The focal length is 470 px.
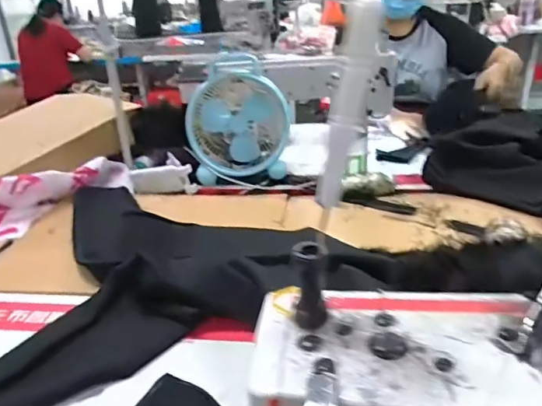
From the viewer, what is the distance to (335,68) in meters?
1.13

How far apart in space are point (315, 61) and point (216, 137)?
0.31 m

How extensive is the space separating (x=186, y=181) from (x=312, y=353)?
2.648 ft

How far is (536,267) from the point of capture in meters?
0.54

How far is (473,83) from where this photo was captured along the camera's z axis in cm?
125.7

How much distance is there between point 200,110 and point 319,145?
0.910 feet

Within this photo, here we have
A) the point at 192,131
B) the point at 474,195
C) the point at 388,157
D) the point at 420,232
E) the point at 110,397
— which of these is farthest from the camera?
the point at 388,157

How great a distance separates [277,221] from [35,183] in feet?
1.54

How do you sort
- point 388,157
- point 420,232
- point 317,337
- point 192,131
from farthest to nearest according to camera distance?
point 388,157
point 192,131
point 420,232
point 317,337

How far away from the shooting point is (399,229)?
79.5cm

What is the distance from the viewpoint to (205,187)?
39.84 inches

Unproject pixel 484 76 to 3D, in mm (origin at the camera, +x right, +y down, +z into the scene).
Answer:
(545, -321, 1242)

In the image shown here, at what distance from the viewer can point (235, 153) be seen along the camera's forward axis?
1063 millimetres

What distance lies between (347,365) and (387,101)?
1021 millimetres

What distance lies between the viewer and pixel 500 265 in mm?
559

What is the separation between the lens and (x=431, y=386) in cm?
19.7

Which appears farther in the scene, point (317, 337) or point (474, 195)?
point (474, 195)

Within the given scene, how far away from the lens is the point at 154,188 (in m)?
1.00

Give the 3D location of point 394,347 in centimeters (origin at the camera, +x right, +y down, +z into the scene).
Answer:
(5.7, 6.6, 21.6)

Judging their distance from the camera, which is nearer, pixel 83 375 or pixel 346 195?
pixel 83 375

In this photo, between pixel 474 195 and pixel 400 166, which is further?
pixel 400 166

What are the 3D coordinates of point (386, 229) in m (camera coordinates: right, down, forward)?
(0.192, 0.045, 0.792)

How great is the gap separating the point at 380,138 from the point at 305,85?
23.3 cm
